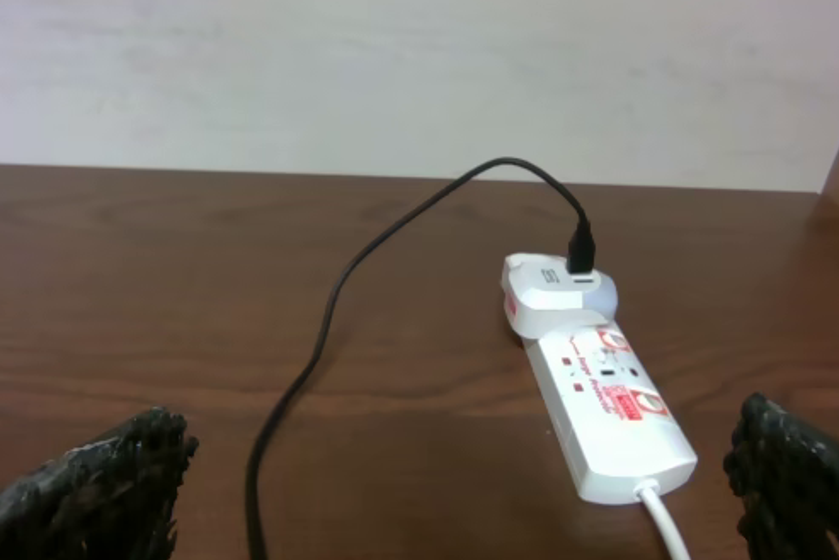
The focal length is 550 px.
**Question:** Left/right offset of the white adapter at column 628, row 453 with respect to the end effector?
Options: left 9.2 cm | right 9.2 cm
**Answer:** right 9.2 cm

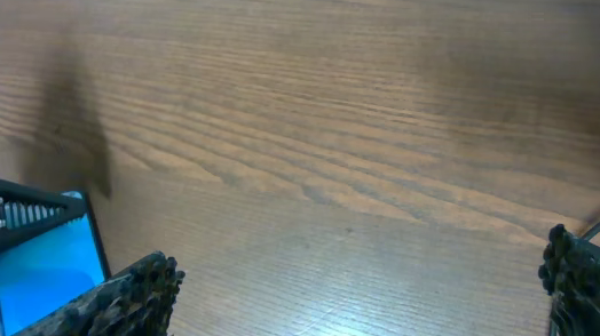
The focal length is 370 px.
**Question:** Left/right offset of the phone with respect to the end effector?
Options: left 25.4 cm | right 25.4 cm
**Answer:** left 25.4 cm

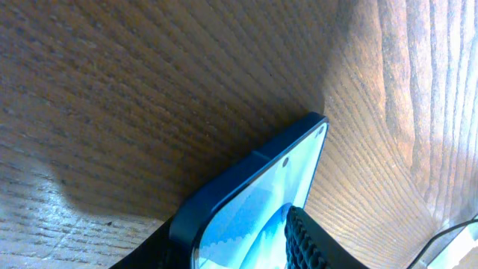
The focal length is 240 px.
**Question:** Left/right offset of the phone at column 228, row 224 with respect to the end effector, in cm?
**Answer:** Left 0.3 cm

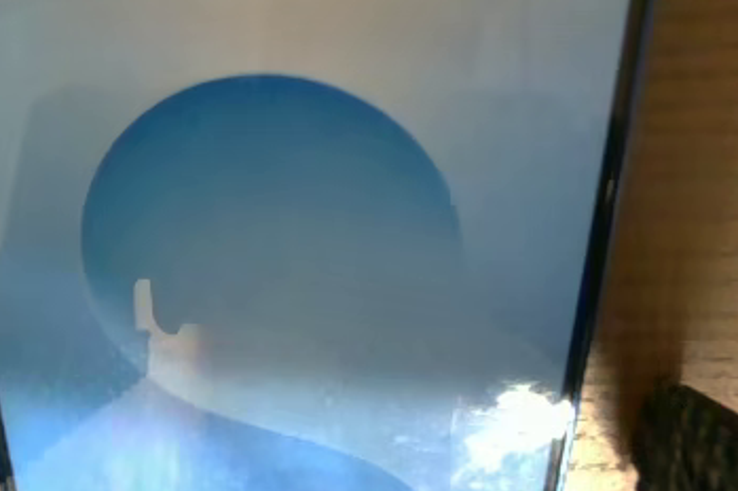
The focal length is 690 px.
**Question:** Left/right offset of the phone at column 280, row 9 with respect to the end effector, in cm?
**Answer:** Left 0.3 cm

